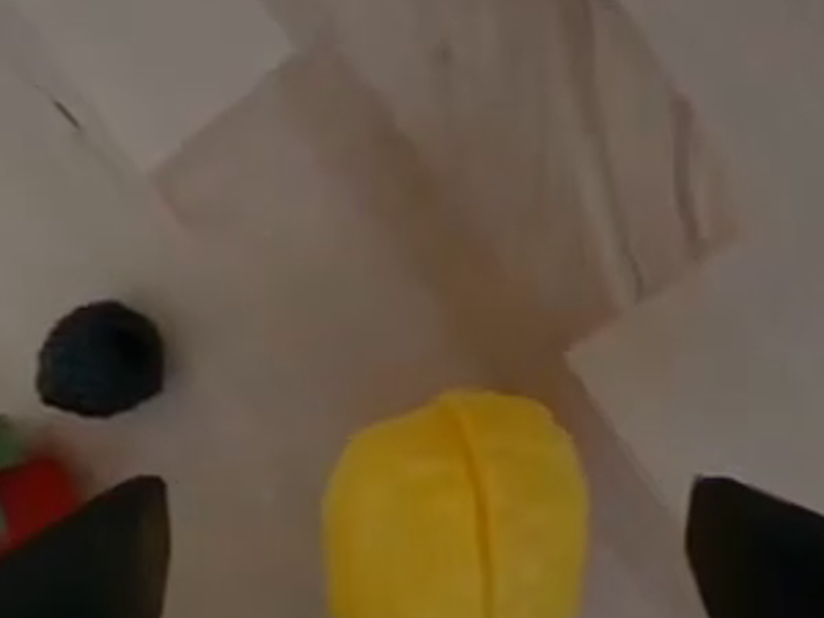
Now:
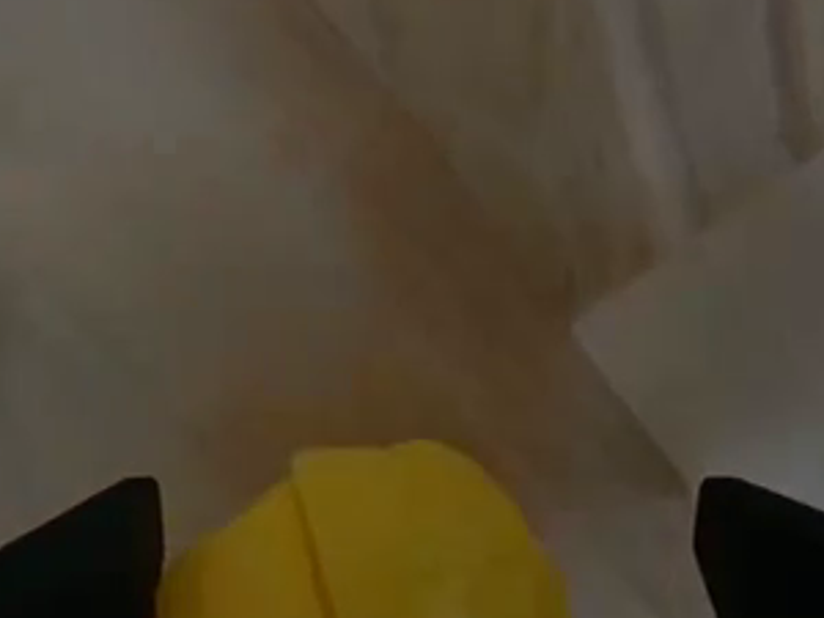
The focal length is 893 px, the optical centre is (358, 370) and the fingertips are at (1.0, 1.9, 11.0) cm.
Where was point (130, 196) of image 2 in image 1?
[298, 266]
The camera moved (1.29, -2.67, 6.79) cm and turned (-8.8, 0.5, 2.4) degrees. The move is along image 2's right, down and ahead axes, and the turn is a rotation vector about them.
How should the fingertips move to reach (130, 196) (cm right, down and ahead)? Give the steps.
In image 1: (298, 266)
Lens distortion: small
Corrected for the turn = (298, 266) rotated by (8.8, -0.5, -2.4) degrees = (281, 126)
Shift in x = 281 - 130 = 151 px
Pixels from centre = 281 - 358 = -77 px
Depth = (focal length * move right - pixels from centre * move ahead) / shift = (893 * 1.29 - (-77) * 6.79) / 151 = (1151.97 - (-522.83)) / 151 = 1674.8 / 151 = 11.1 cm
Right of the camera = (x - centre x) * depth / focal length = (130 - 358) * 11.1 / 893 = -2.8 cm
Down from the camera = (y - centre y) * depth / focal length = (196 - 370) * 11.1 / 893 = -2.2 cm
Offset = (right, down, depth) - fingertips = (-2.8, -2.2, 11.1) - (1.0, 1.9, 11.0) = (-3.8, -4.1, 0.1) cm
Would the fingertips close on that exact spot? no
